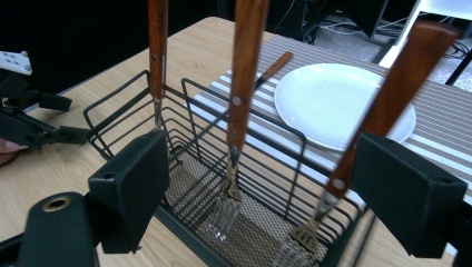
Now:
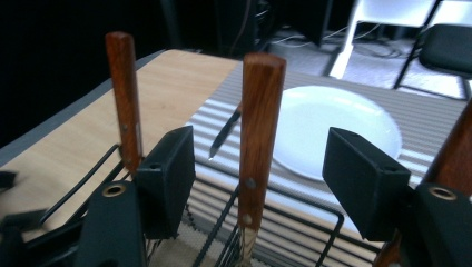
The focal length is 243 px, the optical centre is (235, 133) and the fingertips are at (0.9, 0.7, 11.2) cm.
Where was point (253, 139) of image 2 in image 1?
[240, 60]
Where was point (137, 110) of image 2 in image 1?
[165, 43]
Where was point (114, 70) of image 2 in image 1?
[150, 7]
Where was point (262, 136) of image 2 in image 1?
[246, 58]
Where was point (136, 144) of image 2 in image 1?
[161, 72]
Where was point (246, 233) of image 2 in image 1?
[232, 149]
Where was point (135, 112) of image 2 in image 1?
[163, 45]
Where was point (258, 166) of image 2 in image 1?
[243, 85]
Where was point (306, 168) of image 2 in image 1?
[317, 137]
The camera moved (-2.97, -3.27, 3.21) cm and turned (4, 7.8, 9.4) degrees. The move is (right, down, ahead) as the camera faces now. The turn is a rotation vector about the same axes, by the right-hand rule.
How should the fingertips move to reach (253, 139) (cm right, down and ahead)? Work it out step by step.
In image 1: (240, 60)
Lens distortion: small
Without the rotation = (240, 60) rotated by (-4, -7.8, -9.4) degrees = (197, 80)
Parallax in y = 80 - 139 = -59 px
Pixels from centre = 80 - 133 = -53 px
Depth = (focal length * move down - pixels from centre * move ahead) / parallax = (243 * (-3.27) - (-53) * 3.21) / (-59) = (-794.61 - (-170.13)) / (-59) = -624.48 / (-59) = 10.6 cm
Right of the camera = (x - centre x) * depth / focal length = (253 - 235) * 10.6 / 243 = 0.8 cm
Down from the camera = (y - centre y) * depth / focal length = (139 - 133) * 10.6 / 243 = 0.3 cm
Offset = (right, down, depth) - fingertips = (0.8, 0.3, 10.6) - (0.9, 0.7, 11.2) = (-0.1, -0.4, -0.6) cm
Between the fingers? yes
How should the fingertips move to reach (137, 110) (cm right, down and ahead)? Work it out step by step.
In image 1: (165, 43)
Lens distortion: small
Without the rotation = (165, 43) rotated by (-4, -7.8, -9.4) degrees = (116, 73)
Parallax in y = 73 - 110 = -37 px
Pixels from centre = 73 - 133 = -60 px
Depth = (focal length * move down - pixels from centre * move ahead) / parallax = (243 * (-3.27) - (-60) * 3.21) / (-37) = (-794.61 - (-192.6)) / (-37) = -602.01 / (-37) = 16.3 cm
Right of the camera = (x - centre x) * depth / focal length = (137 - 235) * 16.3 / 243 = -6.6 cm
Down from the camera = (y - centre y) * depth / focal length = (110 - 133) * 16.3 / 243 = -1.5 cm
Offset = (right, down, depth) - fingertips = (-6.6, -1.5, 16.3) - (0.9, 0.7, 11.2) = (-7.5, -2.2, 5.1) cm
Between the fingers? no
